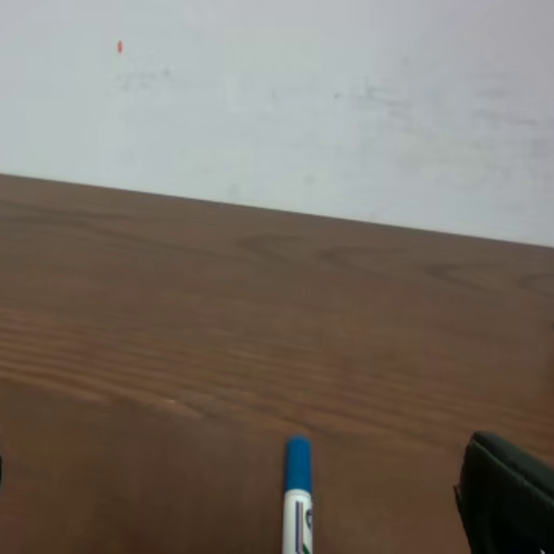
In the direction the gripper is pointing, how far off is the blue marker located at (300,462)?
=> 5.3 in or so.
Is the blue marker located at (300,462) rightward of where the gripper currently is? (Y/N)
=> Y
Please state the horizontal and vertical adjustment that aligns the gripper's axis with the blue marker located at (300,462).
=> The gripper should go 1.7 in right and 5.7 in down.
